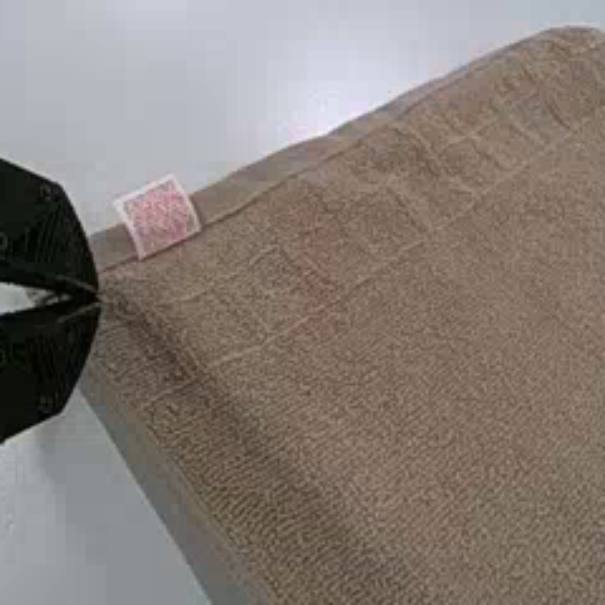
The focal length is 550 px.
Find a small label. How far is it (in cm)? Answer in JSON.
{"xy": [160, 218], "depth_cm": 22.7}
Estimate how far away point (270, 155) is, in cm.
25.2
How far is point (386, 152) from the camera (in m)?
0.261
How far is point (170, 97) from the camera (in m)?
0.261
